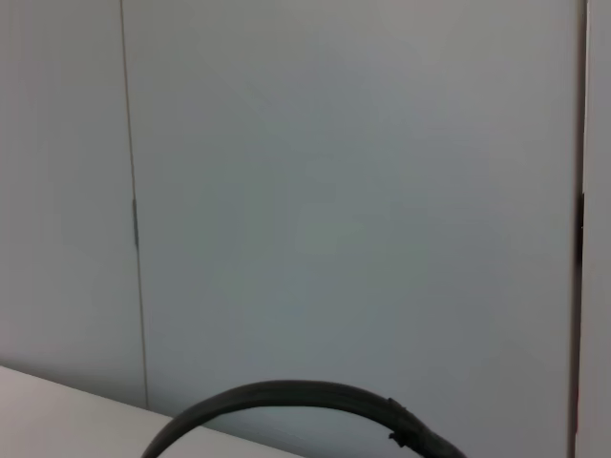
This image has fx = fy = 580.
Need depth of pixel (180,52) from the camera. (in inches) Reply in plain English.
=> The depth is 19.3 in.
How far does pixel (230,104) lie from the point of view of this shot in inches? Reply in plain English.
=> 18.6 in.
depth of pixel (291,157)
(in inches) Reply in plain English.
=> Its depth is about 17.7 in.
Report the depth value at pixel (542,370). (in inches) Reply in plain English.
=> Somewhere near 15.0 in.
Find the depth of pixel (415,406). (in inches) Reply in plain English.
=> Estimated at 17.0 in.
what is distance of pixel (282,353) to the camera
(in inches) Reply in plain English.
=> 19.1 in.
Is it more than 9 in from the camera to pixel (152,131)?
=> Yes.
For the log: distance between pixel (282,353) and pixel (152,131) in inches? Reply in plain English.
=> About 9.0 in apart.
